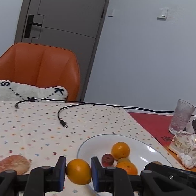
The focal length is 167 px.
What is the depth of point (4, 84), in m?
0.74
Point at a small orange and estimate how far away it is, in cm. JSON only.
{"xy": [78, 171], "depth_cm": 14.0}
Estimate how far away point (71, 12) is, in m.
1.43
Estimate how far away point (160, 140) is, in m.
0.50
